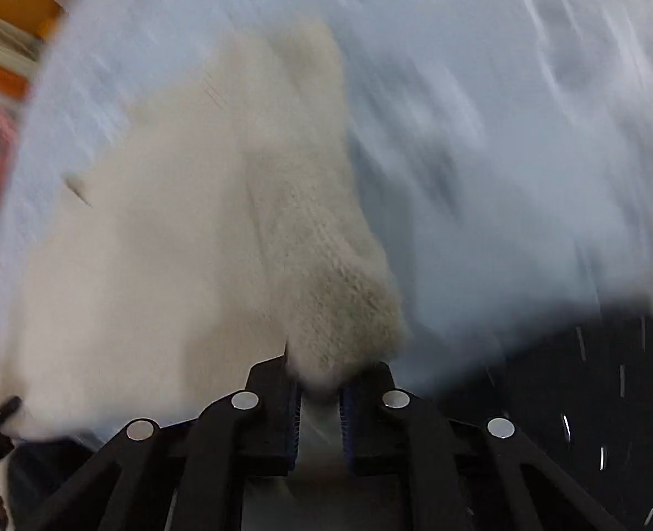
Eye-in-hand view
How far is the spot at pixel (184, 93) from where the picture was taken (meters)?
The image puts the spot at pixel (184, 93) at a depth of 0.236 m.
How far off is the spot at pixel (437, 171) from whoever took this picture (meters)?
From the viewpoint of this photo, the spot at pixel (437, 171) is 0.158 m away.
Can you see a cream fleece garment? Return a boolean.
True
